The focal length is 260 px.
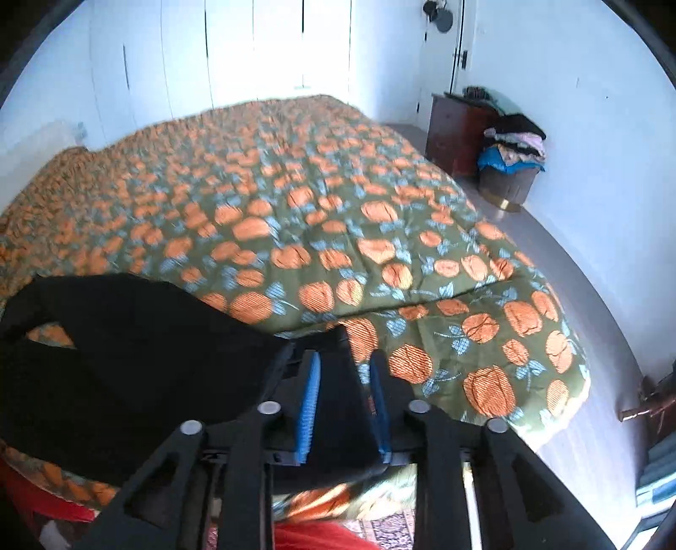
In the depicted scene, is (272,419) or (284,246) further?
(284,246)

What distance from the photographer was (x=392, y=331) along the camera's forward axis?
0.797 ft

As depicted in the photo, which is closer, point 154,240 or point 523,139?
point 154,240

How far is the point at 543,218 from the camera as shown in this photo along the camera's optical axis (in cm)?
127.9

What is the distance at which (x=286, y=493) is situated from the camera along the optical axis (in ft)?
0.46

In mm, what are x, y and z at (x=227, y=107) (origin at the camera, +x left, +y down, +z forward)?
(688, -1105, 1164)

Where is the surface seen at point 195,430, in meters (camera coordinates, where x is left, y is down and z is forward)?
(0.043, 0.041, 0.060)

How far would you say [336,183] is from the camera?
1.423 ft

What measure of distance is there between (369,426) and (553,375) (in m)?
0.20

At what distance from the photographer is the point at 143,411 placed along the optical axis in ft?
0.55

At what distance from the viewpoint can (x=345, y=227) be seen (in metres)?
0.35

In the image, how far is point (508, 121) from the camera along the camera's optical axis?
106.4cm

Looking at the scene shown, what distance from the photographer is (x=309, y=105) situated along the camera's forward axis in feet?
3.38

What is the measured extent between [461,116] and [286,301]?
1.64m

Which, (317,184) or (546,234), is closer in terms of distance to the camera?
(317,184)

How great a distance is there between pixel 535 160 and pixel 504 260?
1.37 m

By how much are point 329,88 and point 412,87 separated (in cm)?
110.7
